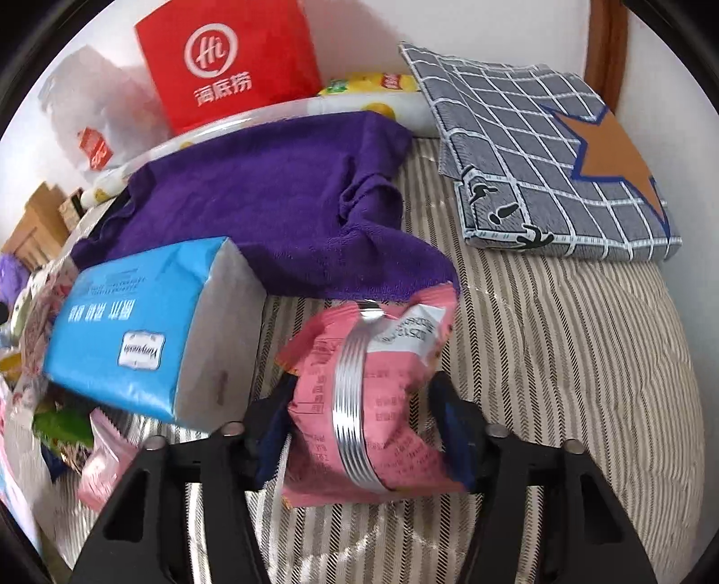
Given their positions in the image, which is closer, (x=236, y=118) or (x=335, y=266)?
(x=335, y=266)

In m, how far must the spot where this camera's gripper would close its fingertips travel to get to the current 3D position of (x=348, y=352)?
0.05

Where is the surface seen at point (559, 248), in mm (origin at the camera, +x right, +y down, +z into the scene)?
(128, -38, 147)

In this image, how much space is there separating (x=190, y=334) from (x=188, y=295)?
0.058 ft

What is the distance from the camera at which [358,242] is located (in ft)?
0.43

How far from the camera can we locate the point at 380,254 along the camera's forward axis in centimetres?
13.7

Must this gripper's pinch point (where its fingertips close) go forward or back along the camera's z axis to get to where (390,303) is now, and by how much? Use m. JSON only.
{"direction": "forward", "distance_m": 0.024}

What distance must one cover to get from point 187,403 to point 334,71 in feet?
1.54

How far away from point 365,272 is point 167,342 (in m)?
0.10

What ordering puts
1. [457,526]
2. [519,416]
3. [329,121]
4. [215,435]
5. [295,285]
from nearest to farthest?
[215,435]
[457,526]
[519,416]
[295,285]
[329,121]

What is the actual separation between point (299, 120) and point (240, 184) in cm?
9.6

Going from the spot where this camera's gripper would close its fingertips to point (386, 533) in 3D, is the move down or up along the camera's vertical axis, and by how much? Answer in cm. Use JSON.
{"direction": "down", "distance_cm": 6.2}

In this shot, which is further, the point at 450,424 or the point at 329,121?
the point at 329,121

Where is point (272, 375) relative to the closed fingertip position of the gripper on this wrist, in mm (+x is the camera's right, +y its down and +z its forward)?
(-49, 0, 6)

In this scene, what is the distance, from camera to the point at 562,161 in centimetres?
17.8

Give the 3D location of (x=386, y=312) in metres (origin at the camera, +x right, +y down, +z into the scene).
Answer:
(0.008, 0.002, 0.104)

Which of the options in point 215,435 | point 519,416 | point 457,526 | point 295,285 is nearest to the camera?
point 215,435

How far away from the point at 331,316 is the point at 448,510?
100mm

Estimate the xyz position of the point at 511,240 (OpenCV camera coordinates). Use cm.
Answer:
(8.5, -3.8, 14.2)

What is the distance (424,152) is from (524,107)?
0.14 metres

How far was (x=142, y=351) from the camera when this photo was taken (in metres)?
0.08

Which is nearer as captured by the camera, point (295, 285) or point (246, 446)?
point (246, 446)

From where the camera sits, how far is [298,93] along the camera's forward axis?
265 mm

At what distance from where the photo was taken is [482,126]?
171 millimetres

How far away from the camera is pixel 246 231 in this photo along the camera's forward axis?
191 mm

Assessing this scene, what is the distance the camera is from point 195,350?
0.09 meters

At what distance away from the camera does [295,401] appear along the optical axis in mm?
87
